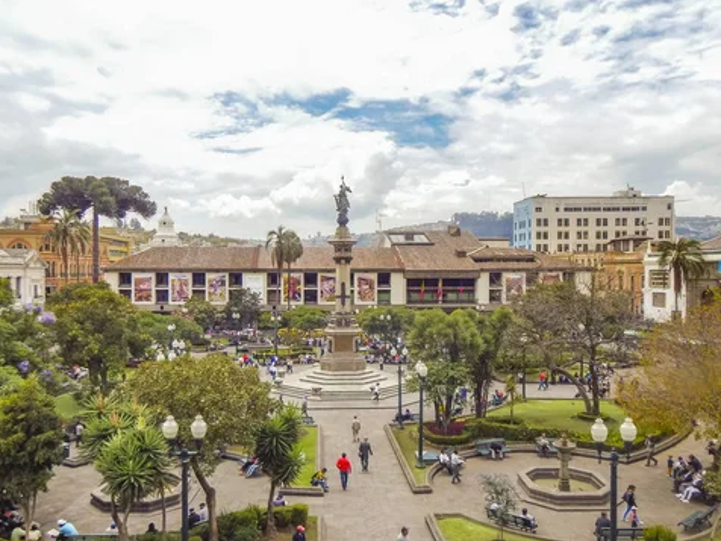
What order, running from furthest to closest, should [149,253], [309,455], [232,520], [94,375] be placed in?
[149,253]
[94,375]
[309,455]
[232,520]

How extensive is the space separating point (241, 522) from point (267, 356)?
31218mm

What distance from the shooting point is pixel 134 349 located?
28.6 meters

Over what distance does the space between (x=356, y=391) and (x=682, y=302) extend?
3591cm

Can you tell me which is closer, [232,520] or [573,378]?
[232,520]

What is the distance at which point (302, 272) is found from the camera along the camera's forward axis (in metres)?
70.0

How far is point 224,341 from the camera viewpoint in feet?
182

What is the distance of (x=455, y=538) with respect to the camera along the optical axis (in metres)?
15.7

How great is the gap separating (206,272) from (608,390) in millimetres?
48181

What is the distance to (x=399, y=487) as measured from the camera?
1987 centimetres

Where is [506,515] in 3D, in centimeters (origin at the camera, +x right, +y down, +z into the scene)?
(379, 639, 1543)

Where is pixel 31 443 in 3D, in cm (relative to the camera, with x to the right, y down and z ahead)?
(-711, 373, 1264)

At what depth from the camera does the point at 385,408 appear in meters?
31.0

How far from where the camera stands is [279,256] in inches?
2281

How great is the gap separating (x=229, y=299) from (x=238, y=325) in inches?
235

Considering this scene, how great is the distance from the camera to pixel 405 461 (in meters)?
21.8

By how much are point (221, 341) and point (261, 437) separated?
1635 inches

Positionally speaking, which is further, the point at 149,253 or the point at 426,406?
the point at 149,253

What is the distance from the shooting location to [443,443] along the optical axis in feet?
79.2

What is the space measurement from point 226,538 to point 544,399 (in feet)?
76.1

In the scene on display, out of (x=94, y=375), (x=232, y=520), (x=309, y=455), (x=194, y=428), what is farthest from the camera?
(x=94, y=375)

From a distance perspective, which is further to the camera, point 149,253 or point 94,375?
point 149,253

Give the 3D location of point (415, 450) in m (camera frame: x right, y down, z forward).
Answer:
(2.18, 7.14, 23.42)
